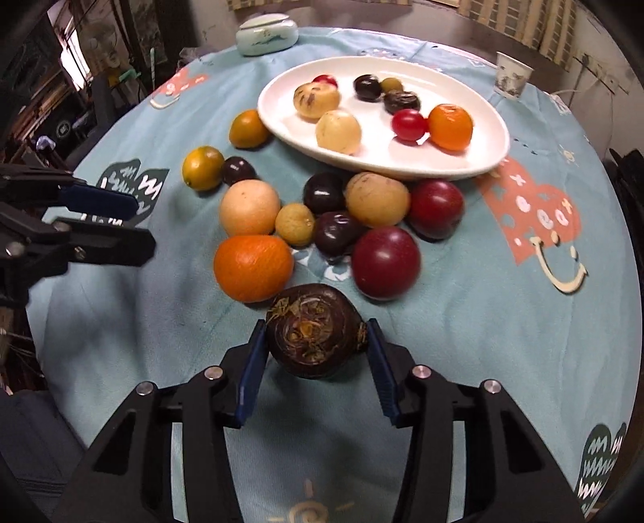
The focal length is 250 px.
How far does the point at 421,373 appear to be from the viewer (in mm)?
74

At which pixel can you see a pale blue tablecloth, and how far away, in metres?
[503,322], 0.128 metres

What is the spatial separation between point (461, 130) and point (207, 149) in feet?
0.70

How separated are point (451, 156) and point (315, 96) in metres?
0.13

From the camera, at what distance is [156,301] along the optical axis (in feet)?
0.49

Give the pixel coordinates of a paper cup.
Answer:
(512, 74)

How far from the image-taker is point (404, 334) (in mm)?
134

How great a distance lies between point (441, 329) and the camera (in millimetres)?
132

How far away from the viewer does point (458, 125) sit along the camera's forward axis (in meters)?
0.16

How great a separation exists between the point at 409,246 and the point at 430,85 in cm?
26.6

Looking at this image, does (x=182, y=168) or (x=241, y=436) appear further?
(x=182, y=168)

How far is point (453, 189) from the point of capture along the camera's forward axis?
0.14 meters

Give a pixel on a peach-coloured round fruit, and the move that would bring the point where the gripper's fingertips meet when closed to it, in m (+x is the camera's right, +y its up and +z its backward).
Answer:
[250,207], offset (-0.044, 0.071, -0.019)

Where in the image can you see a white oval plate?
(474, 161)

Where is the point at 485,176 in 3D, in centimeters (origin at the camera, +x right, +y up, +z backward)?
(15.3, 8.0, -18.0)

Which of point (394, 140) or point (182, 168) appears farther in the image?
point (394, 140)

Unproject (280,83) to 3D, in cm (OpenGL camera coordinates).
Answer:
(-4.3, 20.3, -22.3)

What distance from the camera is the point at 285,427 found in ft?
0.37

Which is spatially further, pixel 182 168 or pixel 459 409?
pixel 182 168

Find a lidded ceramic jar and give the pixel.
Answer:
[266,34]

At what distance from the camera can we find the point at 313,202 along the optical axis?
6.30 inches

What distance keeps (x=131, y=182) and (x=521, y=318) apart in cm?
39.0

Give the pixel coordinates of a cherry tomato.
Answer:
(408, 124)
